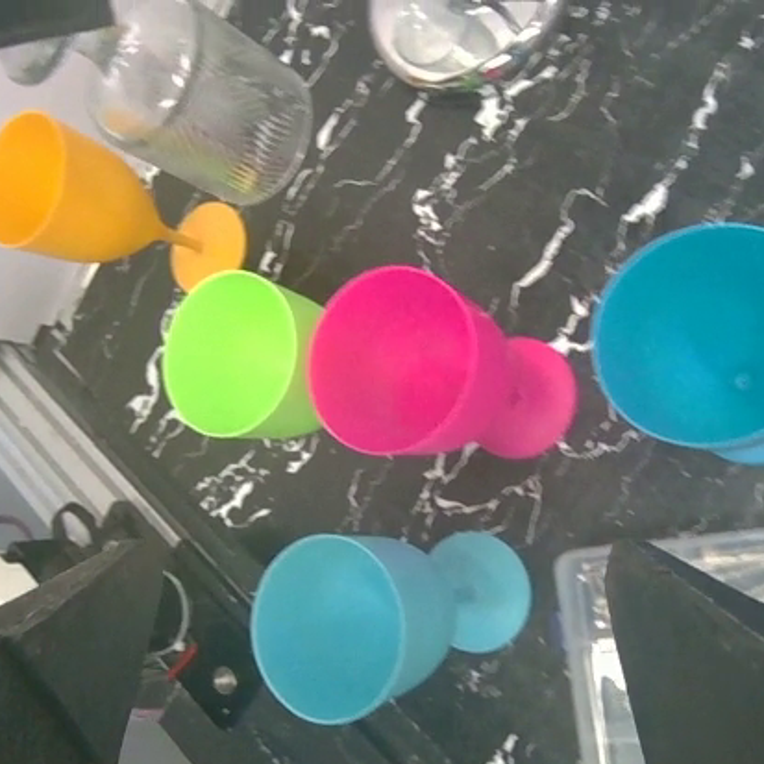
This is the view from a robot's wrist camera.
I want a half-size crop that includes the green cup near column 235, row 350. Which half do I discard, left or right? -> right
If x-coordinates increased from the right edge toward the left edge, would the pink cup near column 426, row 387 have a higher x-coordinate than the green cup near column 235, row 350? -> no
